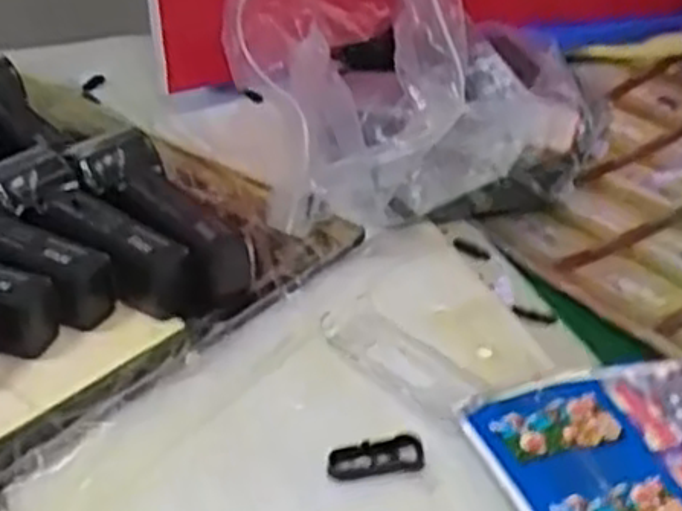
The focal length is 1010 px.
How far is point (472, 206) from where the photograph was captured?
72.2cm

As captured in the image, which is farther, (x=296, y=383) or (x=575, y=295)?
(x=575, y=295)

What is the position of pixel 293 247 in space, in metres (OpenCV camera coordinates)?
(-0.031, -0.005, 0.662)

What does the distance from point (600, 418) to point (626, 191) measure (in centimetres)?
31.6

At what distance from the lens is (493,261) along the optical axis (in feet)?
2.268

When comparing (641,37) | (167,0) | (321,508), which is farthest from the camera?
(641,37)

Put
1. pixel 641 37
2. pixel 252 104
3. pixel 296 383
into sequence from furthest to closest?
pixel 641 37 → pixel 252 104 → pixel 296 383

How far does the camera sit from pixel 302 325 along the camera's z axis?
24.02 inches

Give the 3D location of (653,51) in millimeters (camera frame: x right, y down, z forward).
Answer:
(334, -218, 1069)

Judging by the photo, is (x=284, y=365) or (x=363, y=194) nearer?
(x=284, y=365)

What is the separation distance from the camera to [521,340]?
2.027 ft

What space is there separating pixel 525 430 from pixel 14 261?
0.299 meters

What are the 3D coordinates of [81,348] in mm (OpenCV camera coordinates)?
(-147, 53, 580)

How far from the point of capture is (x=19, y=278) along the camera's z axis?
559 mm

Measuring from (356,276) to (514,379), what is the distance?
132mm

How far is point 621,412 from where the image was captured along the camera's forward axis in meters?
0.558

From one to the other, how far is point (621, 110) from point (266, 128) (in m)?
0.350

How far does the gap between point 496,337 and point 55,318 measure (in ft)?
0.851

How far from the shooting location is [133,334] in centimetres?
58.5

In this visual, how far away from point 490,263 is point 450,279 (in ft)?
0.122

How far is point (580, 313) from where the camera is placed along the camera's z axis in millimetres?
652

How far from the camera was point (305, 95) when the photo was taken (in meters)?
0.769

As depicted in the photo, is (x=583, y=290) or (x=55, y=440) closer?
(x=55, y=440)
